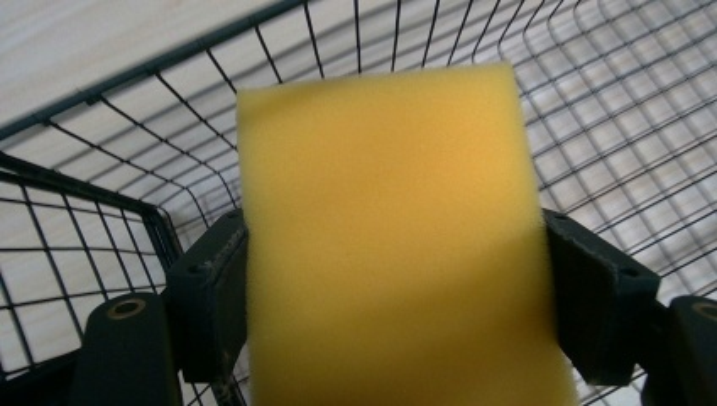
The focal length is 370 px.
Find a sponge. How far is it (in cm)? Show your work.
Position in the image: (389, 235)
Opposite edges: (248, 251), (544, 234)
Span in the image = √((544 − 248)² + (251 − 234)²) = 296 px
Actual span ≈ 6.8 cm
Depth = focal length × actual span ÷ span in the image = 370 × 6.8 ÷ 296 = 8.5 cm
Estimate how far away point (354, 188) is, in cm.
8.5
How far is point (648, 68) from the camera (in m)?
0.160
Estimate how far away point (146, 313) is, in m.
0.061
